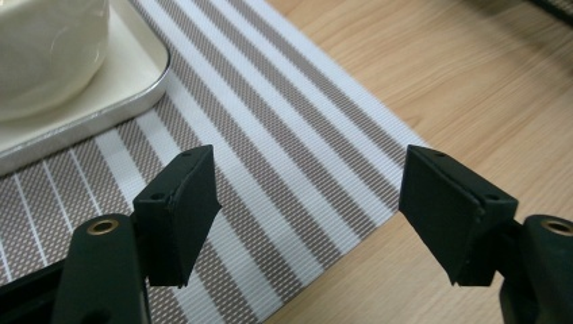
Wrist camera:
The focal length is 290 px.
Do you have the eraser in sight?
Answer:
Nope
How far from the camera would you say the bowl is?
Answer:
About 11.9 centimetres from the camera.
